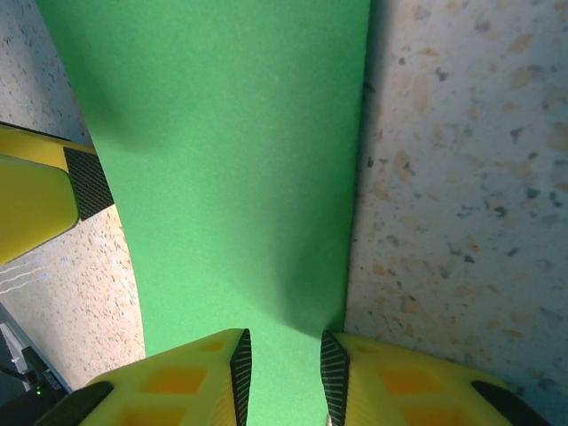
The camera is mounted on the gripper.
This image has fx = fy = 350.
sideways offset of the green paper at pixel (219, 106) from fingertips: Left: 18 millimeters.
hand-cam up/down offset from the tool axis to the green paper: Up: 58 millimeters.
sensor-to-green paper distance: 89 millimeters.
